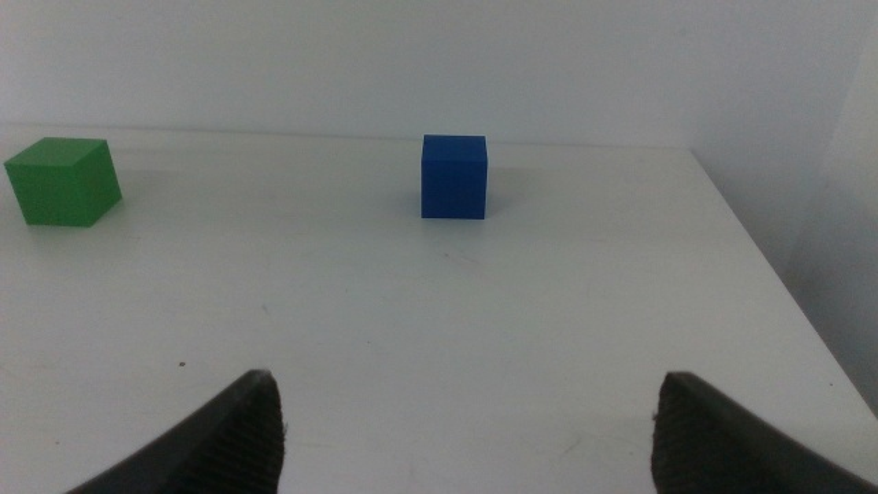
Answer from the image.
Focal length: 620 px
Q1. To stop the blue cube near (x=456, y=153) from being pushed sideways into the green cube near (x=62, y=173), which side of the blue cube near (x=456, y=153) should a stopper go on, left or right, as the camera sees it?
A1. left

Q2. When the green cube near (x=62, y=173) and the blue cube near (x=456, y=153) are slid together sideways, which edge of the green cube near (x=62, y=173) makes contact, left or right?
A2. right

